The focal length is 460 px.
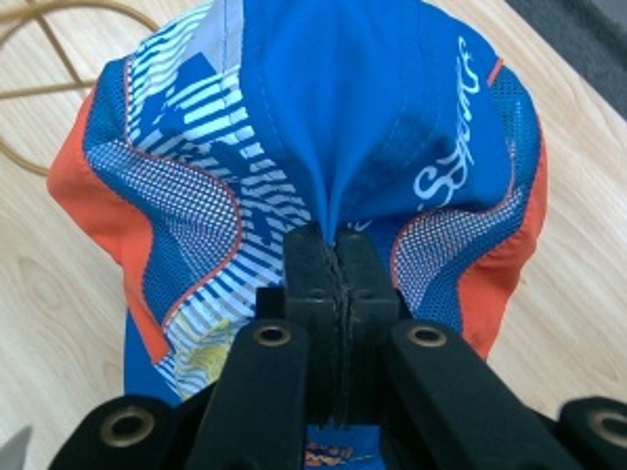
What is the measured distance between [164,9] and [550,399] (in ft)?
1.442

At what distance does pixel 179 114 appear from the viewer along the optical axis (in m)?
0.110

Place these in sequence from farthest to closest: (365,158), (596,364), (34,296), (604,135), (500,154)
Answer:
1. (604,135)
2. (596,364)
3. (34,296)
4. (500,154)
5. (365,158)

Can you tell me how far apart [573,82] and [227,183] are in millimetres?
427

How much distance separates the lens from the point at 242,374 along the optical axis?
0.202 ft

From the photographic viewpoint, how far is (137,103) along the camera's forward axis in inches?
4.80

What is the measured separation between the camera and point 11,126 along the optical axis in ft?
1.093

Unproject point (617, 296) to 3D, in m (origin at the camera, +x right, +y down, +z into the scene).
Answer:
(0.245, 0.050, 0.383)

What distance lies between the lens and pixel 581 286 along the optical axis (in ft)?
1.246

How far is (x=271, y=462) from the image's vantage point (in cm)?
4.8

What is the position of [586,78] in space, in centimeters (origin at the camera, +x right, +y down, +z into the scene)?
(69.7, -40.2, 120.6)

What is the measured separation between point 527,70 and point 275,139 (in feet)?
1.316

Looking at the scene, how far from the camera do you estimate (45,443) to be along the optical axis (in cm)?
29.0

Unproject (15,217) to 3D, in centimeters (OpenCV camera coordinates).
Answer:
(-21.9, -1.3, 32.0)

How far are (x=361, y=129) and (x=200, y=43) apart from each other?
0.053m

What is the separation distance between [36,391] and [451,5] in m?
0.469

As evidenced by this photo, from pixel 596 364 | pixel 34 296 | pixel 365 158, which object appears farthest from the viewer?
pixel 596 364

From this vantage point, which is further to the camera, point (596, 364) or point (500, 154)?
point (596, 364)

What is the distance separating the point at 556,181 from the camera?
0.400 m

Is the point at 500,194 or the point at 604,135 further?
the point at 604,135

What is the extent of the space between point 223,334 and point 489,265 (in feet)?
0.279

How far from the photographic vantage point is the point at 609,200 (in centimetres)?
40.4

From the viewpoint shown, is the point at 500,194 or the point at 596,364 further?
the point at 596,364
